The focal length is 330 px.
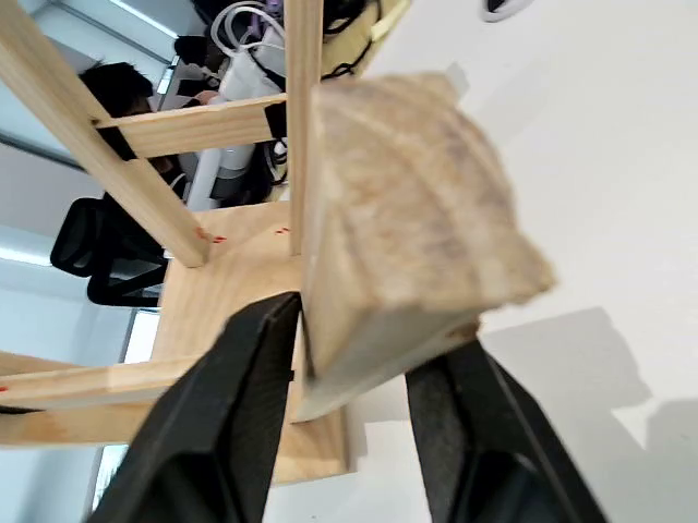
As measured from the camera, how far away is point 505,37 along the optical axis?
0.210 meters

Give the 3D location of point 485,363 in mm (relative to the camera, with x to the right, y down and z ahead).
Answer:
(27, 16, 66)

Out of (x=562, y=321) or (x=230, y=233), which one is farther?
(x=230, y=233)

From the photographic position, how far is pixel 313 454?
216mm

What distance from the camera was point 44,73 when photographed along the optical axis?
148 millimetres

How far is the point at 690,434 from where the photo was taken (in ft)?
0.335

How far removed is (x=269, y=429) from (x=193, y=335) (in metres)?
0.175

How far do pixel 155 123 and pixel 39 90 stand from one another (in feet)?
0.160

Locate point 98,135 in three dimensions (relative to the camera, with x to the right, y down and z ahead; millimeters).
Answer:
(-135, -79, 179)

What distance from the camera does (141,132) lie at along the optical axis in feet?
0.606

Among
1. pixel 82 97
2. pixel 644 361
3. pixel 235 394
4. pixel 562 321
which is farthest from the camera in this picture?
pixel 82 97

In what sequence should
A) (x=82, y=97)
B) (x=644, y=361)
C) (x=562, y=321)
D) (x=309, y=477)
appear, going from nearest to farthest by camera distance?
(x=644, y=361) → (x=562, y=321) → (x=82, y=97) → (x=309, y=477)

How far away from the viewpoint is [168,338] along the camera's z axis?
229mm

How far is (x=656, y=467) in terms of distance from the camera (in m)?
0.107

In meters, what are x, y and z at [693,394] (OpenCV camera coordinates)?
(0.111, 0.036, 0.104)

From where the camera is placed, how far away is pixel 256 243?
0.253m

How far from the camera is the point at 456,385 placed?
2.43 inches

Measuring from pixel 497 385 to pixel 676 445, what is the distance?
0.093m

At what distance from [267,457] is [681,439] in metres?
0.128

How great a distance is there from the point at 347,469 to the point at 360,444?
0.020 m

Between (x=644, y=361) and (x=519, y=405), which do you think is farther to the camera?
(x=644, y=361)

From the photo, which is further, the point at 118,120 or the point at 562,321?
the point at 118,120
